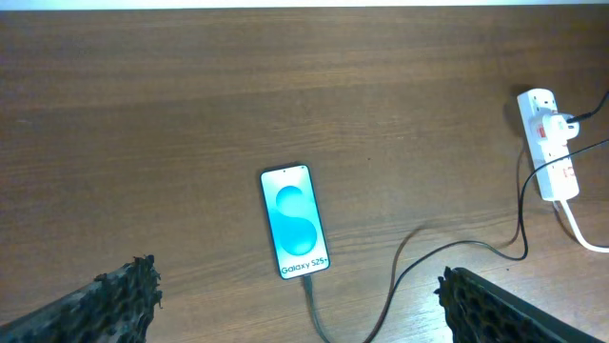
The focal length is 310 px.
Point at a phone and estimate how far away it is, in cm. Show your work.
Position in the image: (297, 232)
Opposite edges: (284, 168), (306, 273)
Span in the image = sqrt((306 - 284)^2 + (273 - 168)^2) = 107 px
Actual span: about 15.8 cm
Depth = focal length * actual span / span in the image = 310 * 15.8 / 107 = 45.8 cm
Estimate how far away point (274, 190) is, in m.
0.459
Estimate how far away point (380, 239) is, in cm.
48.9
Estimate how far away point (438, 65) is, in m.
0.575
